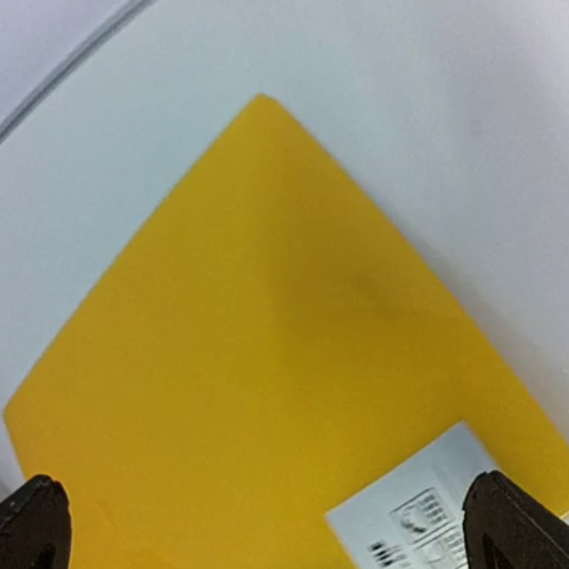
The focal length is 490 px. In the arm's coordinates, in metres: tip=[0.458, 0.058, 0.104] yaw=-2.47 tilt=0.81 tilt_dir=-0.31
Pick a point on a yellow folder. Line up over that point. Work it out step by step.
Yellow folder: pixel (268, 351)
Going straight down, the gripper lands at: (411, 427)
Gap right in the image ≈ -0.067 m
Gap up in the image ≈ 0.033 m
Image right, in the arm's axes = (cos(yaw), sin(yaw)) = (cos(-2.47), sin(-2.47)) = (-0.783, -0.622)
Image up, in the arm's axes = (-sin(yaw), cos(yaw)) = (0.622, -0.783)
Move = gap right × image right + gap up × image up = -0.067 × (-0.783, -0.622) + 0.033 × (0.622, -0.783) = (0.073, 0.016) m
Goal = tip + move = (0.458, 0.058) + (0.073, 0.016) = (0.531, 0.074) m
Distance to move = √(0.073² + 0.016²) = 0.075 m
Lined up to begin with (within 0.02 m)? 0.075 ≥ 0.02, so no
